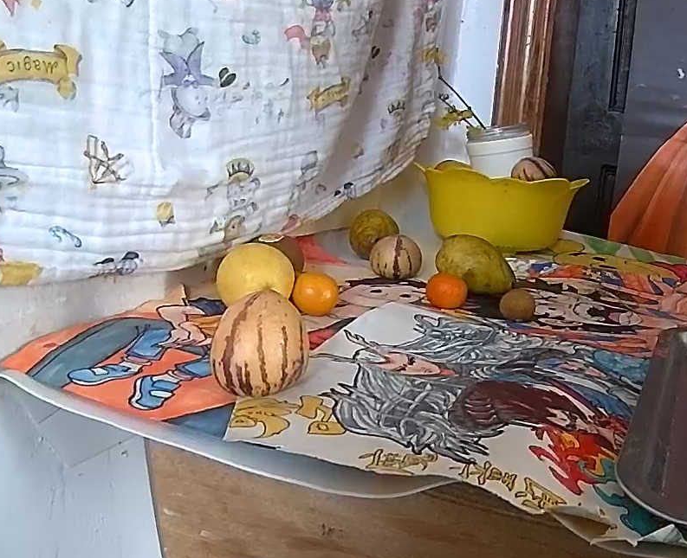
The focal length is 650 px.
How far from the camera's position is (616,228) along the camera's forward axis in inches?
42.63

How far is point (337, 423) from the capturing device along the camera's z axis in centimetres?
27.8

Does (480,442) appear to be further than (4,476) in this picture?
No

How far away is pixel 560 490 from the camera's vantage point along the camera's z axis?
0.22m

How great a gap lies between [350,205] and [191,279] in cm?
27.1

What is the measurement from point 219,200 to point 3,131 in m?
0.19

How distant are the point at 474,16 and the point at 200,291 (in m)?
0.65

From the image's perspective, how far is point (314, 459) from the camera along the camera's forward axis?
0.24 m

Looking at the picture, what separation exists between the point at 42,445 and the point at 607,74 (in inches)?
40.93

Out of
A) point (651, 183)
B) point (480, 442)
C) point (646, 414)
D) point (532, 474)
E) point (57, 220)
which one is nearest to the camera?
point (532, 474)

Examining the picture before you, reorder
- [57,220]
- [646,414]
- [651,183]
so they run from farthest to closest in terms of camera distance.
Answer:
[651,183]
[57,220]
[646,414]

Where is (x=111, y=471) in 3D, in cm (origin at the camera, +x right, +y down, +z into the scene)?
(-18.2, 13.6, 45.2)

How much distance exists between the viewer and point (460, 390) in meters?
0.33

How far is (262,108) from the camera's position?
49.1 centimetres

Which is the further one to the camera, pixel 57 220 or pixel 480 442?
pixel 57 220

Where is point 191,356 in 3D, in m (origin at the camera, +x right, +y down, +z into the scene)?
(-0.090, 0.042, 0.370)

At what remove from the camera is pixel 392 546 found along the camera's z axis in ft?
1.25

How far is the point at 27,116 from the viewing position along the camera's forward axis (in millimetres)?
320

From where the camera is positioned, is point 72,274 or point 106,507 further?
point 106,507

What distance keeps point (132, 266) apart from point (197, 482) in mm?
166

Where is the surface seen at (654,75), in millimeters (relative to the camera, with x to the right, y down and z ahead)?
(519, -384, 1003)

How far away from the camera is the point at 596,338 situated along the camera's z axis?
1.503ft

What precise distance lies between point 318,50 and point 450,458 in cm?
41.0
